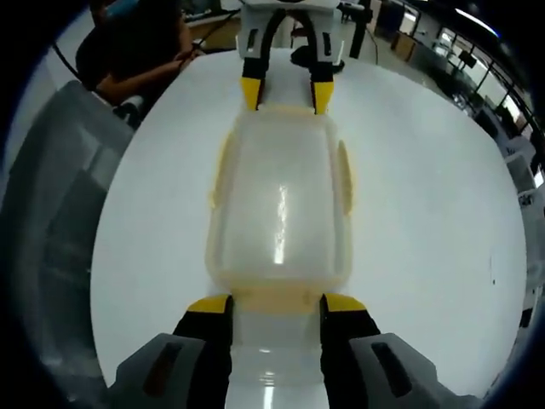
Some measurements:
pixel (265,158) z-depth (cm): 16.3
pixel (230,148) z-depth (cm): 16.7
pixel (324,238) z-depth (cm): 13.6
